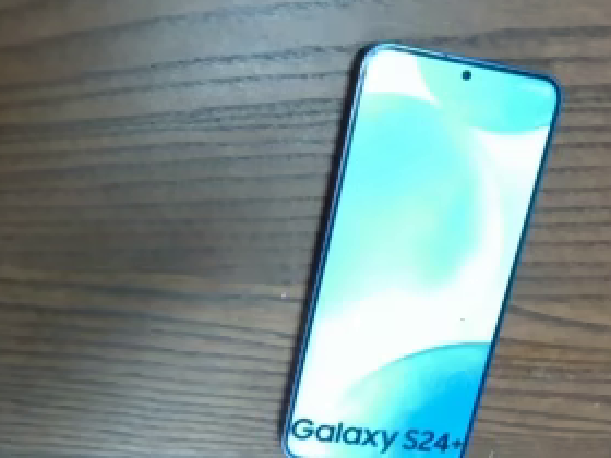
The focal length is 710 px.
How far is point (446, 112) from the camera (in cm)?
24.6
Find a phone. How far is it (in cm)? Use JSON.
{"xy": [450, 118], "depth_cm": 24.7}
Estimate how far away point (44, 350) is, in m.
0.26
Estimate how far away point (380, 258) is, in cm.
25.7
